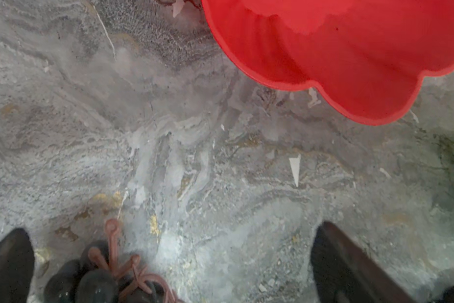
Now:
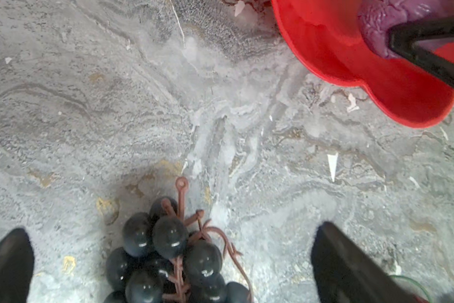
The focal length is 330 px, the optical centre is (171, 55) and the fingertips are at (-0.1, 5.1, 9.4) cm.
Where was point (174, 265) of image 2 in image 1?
out of view
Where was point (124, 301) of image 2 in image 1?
out of view
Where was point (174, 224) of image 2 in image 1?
[99, 281]
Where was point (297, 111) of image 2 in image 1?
[252, 114]
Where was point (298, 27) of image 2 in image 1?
[246, 22]
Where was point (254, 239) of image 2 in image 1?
[212, 265]
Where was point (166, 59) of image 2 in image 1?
[94, 77]
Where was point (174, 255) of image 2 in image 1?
out of view
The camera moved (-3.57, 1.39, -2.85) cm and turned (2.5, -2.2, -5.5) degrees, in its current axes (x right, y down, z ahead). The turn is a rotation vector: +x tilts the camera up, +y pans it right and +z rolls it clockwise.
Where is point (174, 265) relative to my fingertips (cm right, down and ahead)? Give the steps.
Same point in image 1: out of view, so can't triangulate
Depth by eye ≈ 16.8 cm
Right of the camera ≈ 0.2 cm
Down from the camera ≈ 10.0 cm
Offset = (right, down, depth) - fingertips = (0.2, 10.0, 16.8) - (-0.1, 5.1, 9.4) = (0.3, 4.9, 7.4) cm
Would the fingertips close on that exact spot? no
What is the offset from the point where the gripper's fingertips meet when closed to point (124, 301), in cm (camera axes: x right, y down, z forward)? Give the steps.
Same point in image 1: out of view, so can't triangulate
Depth by eye ≈ 16.5 cm
Right of the camera ≈ -2.3 cm
Down from the camera ≈ 11.5 cm
Offset = (right, down, depth) - fingertips = (-2.3, 11.5, 16.5) - (-0.1, 5.1, 9.4) = (-2.2, 6.4, 7.1) cm
Would the fingertips close on that exact spot? no
